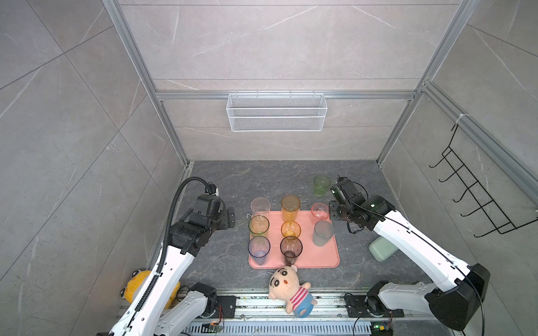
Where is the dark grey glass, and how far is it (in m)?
(290, 251), 0.866 m
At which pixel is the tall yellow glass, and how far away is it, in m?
(290, 209), 0.854 m
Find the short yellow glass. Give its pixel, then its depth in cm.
(289, 228), 91.0 cm
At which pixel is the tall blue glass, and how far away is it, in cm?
(259, 250), 85.7 cm
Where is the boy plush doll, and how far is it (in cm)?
(285, 280), 72.8 cm
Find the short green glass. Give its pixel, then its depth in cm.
(320, 188), 101.5 cm
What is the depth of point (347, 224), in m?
0.663
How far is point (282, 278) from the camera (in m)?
0.736
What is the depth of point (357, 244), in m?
0.909
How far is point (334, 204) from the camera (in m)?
0.699
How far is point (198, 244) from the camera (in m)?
0.484
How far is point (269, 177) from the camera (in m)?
1.162
